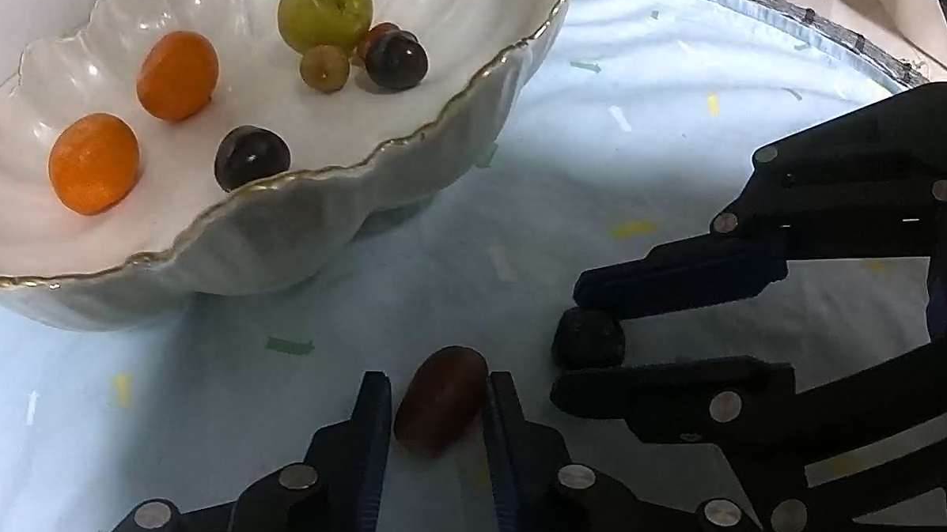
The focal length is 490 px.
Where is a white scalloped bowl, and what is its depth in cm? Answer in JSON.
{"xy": [361, 171], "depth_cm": 9.6}
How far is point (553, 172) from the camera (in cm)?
17.7
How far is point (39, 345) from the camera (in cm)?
14.4
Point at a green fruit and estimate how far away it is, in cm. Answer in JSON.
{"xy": [325, 8], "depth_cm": 20.3}
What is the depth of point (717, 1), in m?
0.272
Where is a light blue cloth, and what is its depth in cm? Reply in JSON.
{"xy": [640, 119], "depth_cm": 19.6}
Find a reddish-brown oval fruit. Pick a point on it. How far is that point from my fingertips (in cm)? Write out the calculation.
Where the fingertips would meet: pixel (434, 389), depth ~ 13.1 cm
Reddish-brown oval fruit: pixel (441, 411), depth ~ 11.6 cm
Ahead = object depth - fingertip depth = 11.6 - 13.1 = -1.5 cm
Right of the fingertips ~ 0.2 cm
Down from the fingertips ~ 0.2 cm
Total distance = sqrt(ahead**2 + right**2 + down**2) = sqrt((-1.5)**2 + 0.2**2 + 0.2**2) = 1.5 cm
